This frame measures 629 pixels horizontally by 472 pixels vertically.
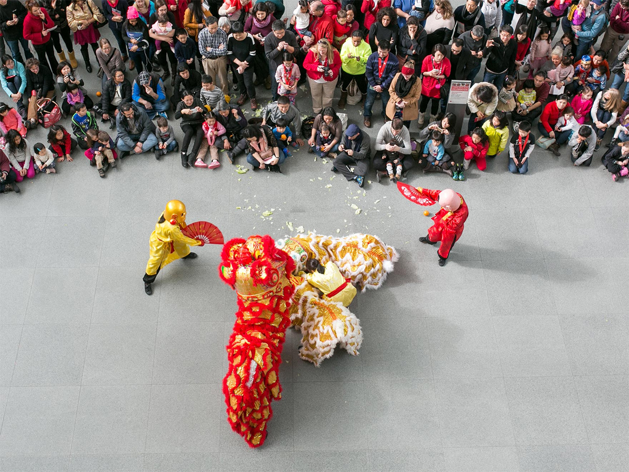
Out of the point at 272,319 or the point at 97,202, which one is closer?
the point at 272,319

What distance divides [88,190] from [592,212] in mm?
6256

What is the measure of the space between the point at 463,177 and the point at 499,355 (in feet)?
8.16

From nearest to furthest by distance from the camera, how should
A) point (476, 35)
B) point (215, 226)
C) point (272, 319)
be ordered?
1. point (272, 319)
2. point (215, 226)
3. point (476, 35)

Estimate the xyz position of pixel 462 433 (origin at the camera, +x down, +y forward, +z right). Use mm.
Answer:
(1858, 5516, 1391)

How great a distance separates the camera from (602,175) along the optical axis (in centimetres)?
757

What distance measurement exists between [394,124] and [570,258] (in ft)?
8.40

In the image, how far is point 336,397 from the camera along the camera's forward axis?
572cm

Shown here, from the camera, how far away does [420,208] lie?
282 inches

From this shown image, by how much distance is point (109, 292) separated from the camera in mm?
6449

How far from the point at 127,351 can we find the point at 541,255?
4698mm

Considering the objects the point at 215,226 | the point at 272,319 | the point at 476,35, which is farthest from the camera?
the point at 476,35

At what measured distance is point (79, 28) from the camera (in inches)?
330

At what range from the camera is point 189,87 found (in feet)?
26.6

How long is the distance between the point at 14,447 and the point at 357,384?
327cm

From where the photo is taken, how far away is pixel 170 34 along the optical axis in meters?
8.19

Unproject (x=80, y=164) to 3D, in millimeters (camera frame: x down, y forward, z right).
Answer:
(-929, 7680, -3060)

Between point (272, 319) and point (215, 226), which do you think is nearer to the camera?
point (272, 319)

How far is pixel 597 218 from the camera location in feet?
23.3

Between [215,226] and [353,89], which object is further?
[353,89]

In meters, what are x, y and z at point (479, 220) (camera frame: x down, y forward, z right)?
(-0.19, 7.10, 2.00)

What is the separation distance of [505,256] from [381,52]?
9.82ft

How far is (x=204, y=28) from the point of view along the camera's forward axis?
786 centimetres
